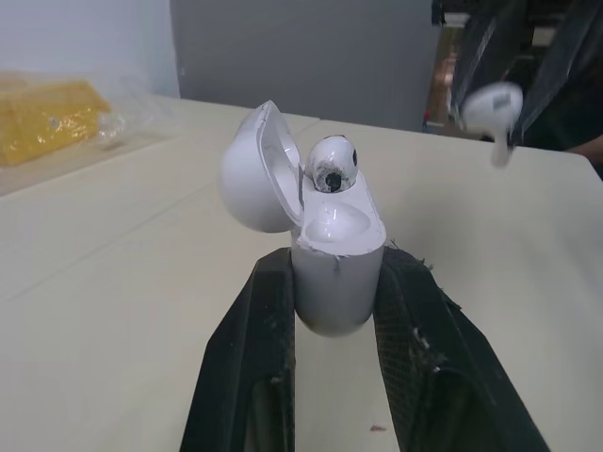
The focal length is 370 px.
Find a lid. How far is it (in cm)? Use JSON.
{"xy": [260, 171], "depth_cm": 7.3}
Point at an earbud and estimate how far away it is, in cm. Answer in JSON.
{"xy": [332, 167], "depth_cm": 8.4}
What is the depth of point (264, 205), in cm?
7.6
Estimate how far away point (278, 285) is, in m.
0.072
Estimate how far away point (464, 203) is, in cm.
34.4
